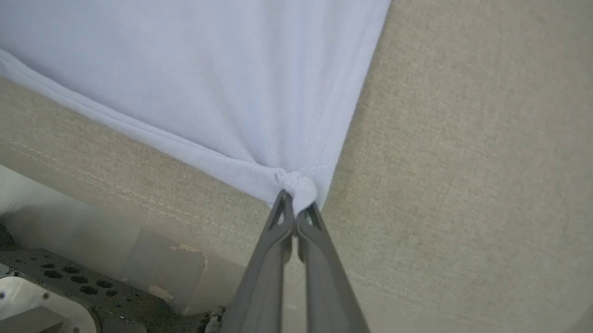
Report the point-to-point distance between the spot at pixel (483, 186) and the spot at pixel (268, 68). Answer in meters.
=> Around 0.174 metres.
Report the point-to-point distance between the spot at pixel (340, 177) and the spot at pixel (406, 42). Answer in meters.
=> Around 0.108 metres.
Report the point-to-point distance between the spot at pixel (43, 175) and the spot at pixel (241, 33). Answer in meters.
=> Around 0.163 metres.
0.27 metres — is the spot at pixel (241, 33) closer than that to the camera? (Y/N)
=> Y.
